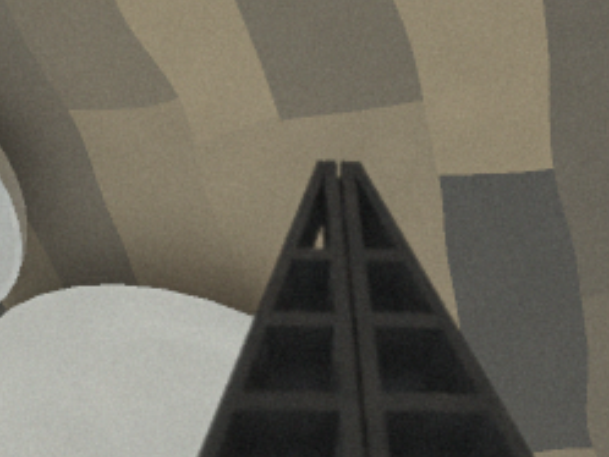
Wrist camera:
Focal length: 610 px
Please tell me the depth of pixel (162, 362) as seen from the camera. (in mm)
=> approx. 325 millimeters
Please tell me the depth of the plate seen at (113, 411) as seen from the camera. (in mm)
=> approx. 358 millimeters
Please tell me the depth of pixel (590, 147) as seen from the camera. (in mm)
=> approx. 218 millimeters
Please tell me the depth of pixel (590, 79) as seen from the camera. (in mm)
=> approx. 203 millimeters
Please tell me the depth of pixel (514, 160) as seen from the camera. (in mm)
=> approx. 226 millimeters
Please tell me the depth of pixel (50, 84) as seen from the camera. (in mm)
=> approx. 244 millimeters
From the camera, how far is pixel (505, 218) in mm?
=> approx. 242 millimeters
